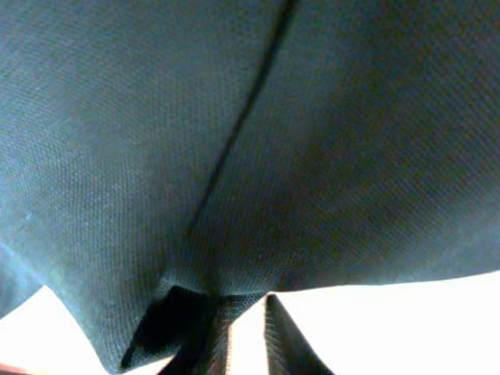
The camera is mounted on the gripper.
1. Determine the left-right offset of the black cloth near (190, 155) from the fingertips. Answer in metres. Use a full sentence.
Relative to the jaws, the side-to-side position of the black cloth near (190, 155) is 0.012 metres left.
